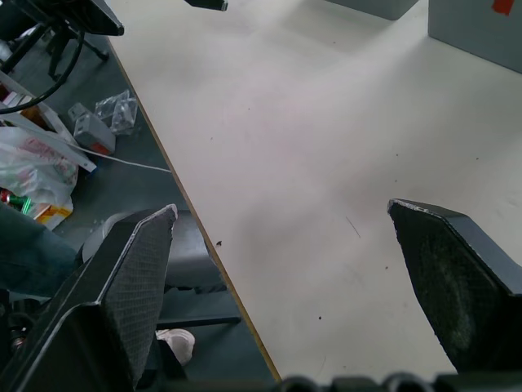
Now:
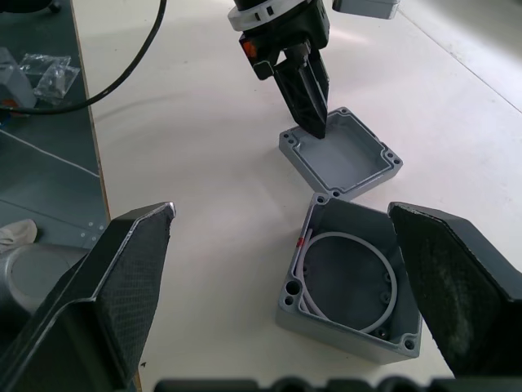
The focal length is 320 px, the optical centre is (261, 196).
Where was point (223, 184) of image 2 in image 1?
[260, 58]
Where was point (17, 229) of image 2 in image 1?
hidden
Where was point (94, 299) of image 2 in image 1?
on the gripper
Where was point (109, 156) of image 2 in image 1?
[145, 86]
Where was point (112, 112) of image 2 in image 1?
[138, 52]
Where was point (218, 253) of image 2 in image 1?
[274, 119]
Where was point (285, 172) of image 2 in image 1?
[327, 15]
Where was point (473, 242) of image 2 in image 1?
on the gripper
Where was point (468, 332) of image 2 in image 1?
on the gripper
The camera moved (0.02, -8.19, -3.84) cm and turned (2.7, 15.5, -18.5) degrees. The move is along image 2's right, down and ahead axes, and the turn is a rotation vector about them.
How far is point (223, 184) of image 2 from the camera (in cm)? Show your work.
Same point in image 1: (260, 58)
Lens distortion: small
With the camera's turn undone = (260, 58) rotated by (-2.7, -15.5, 18.5) degrees = (216, 66)
Parallax in y = 66 − 184 = -118 px
Pixels from centre = 66 − 196 = -130 px
Depth = (focal length × move down − pixels from centre × move ahead) ÷ parallax = (320 × (-8.19) − (-130) × (-3.84)) ÷ (-118) = (-2620.8 − 499.2) ÷ (-118) = -3120 ÷ (-118) = 26.4 cm
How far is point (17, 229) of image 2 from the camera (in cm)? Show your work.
Same point in image 1: hidden, so can't triangulate
Depth ≈ 99.8 cm
